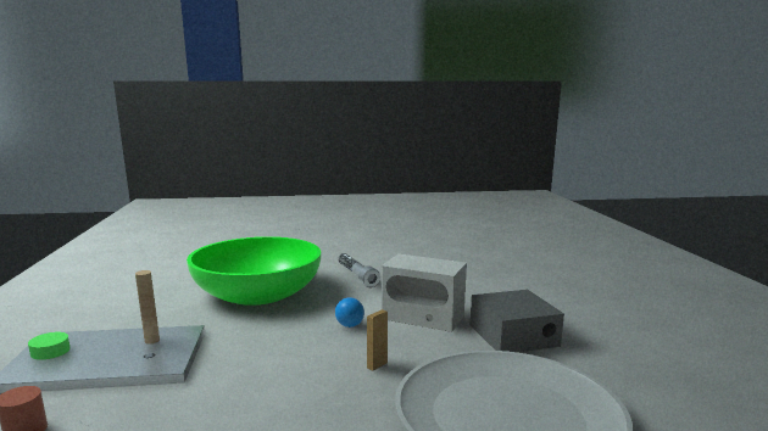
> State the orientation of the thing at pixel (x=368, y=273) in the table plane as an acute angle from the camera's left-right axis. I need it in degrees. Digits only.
63
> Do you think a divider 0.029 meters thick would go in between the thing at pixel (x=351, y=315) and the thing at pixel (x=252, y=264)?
yes
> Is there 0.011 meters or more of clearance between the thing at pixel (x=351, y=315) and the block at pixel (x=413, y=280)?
yes
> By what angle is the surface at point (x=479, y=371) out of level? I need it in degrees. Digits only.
15
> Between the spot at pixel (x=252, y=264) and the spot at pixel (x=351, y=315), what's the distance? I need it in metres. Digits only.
0.216
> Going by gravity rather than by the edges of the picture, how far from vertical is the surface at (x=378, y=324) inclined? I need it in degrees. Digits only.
0
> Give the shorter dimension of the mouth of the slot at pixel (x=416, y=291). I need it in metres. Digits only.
0.030
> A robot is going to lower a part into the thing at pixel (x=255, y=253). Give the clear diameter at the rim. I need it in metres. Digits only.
0.146
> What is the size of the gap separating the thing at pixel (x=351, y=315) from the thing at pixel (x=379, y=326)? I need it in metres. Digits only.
0.069
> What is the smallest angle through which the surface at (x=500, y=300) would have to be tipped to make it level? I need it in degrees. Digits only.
0
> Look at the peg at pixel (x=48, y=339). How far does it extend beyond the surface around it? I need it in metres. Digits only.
0.012
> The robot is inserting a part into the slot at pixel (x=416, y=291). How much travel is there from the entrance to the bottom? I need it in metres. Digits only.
0.024
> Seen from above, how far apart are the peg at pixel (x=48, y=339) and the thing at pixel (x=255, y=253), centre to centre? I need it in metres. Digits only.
0.231
